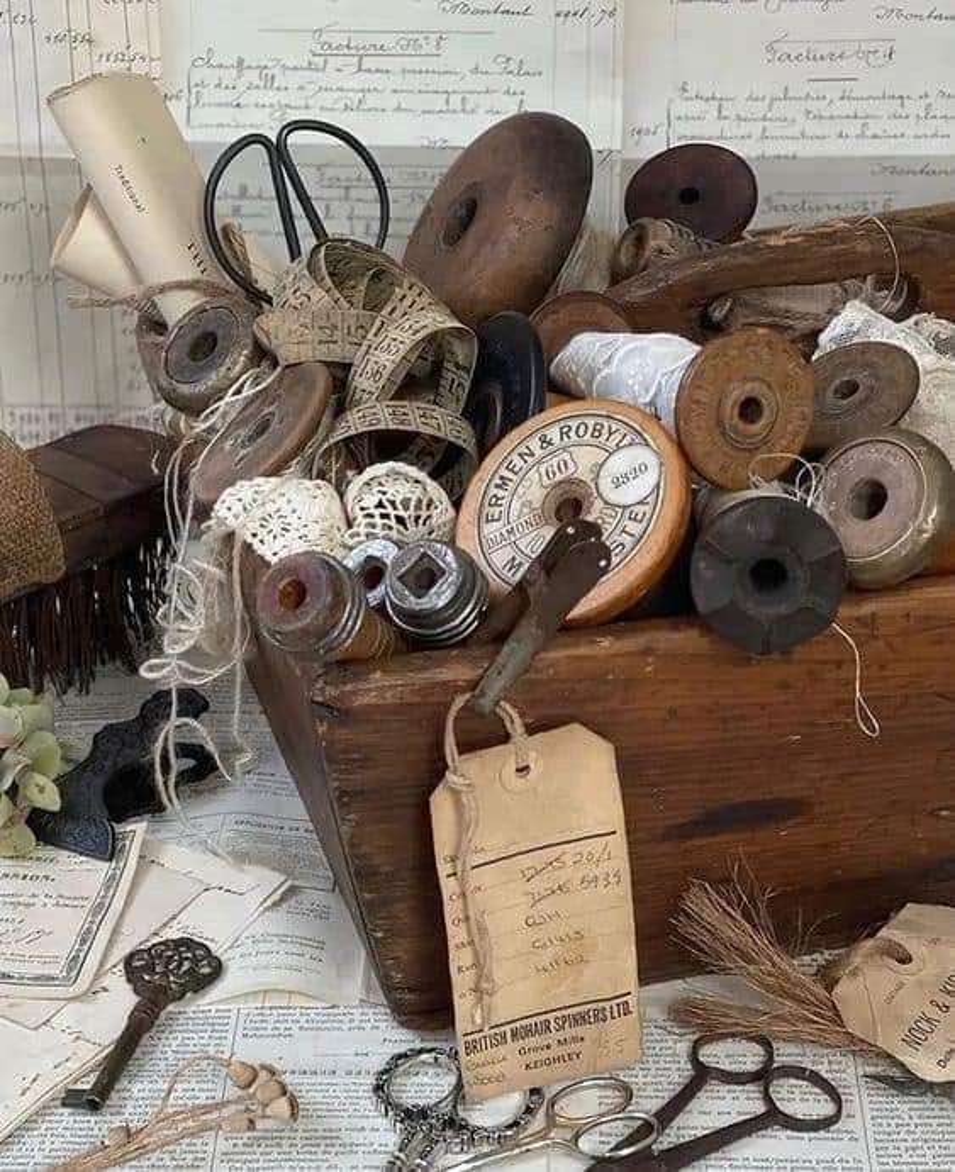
measured depth of the dark wooden bobbin located at (504, 217): 0.966 metres.
the paper tag with string located at (536, 908) camera depth: 0.818 metres.
the round wooden disc located at (587, 487) camera depth: 0.833 metres.
3D distance between the paper tag with string located at (536, 908) and the round wooden disc located at (587, 487): 0.143 metres.
camera distance the spot at pixel (530, 99) minus the cloth measuring tape located at (379, 357): 0.238 metres.
distance camera to the dried grass bundle located at (759, 965): 0.856 metres.
distance between the dark wooden bobbin located at (504, 217) and the cloth measuring tape located at (379, 357): 0.102 metres.
straight-line distance the spot at pixel (216, 333) to the spot at pixel (901, 455): 0.289 metres.
